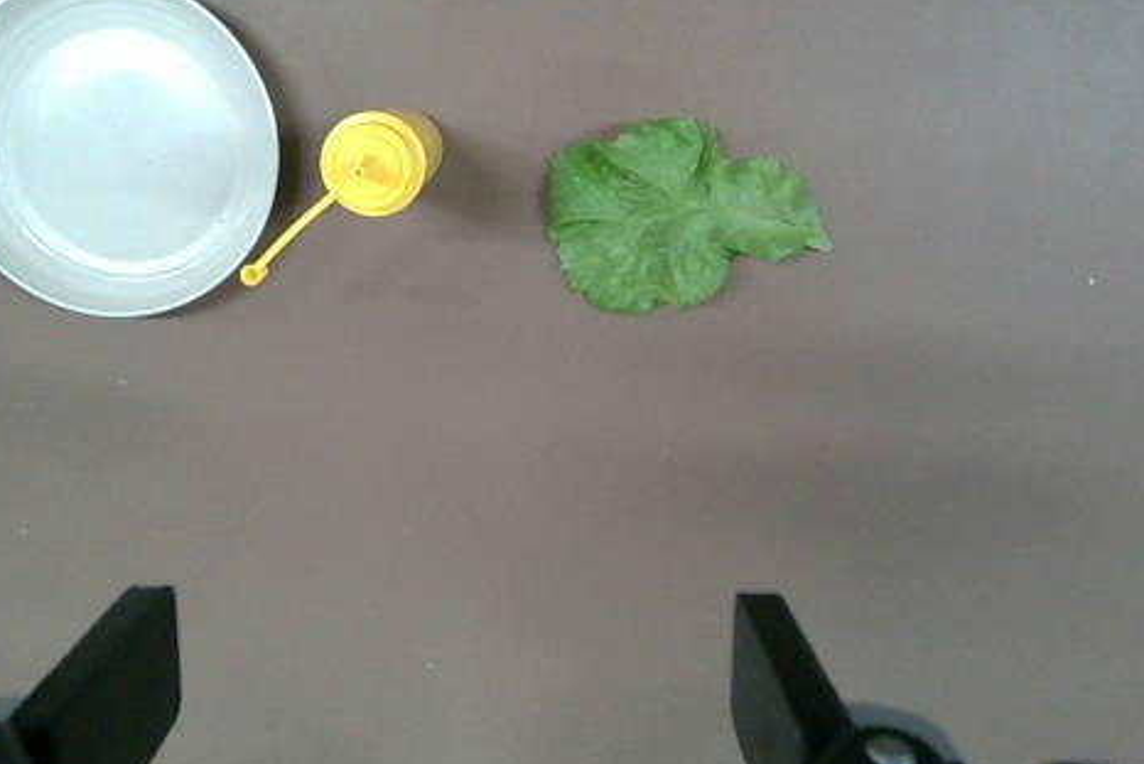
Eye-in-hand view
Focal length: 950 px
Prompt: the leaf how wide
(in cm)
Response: 14.9

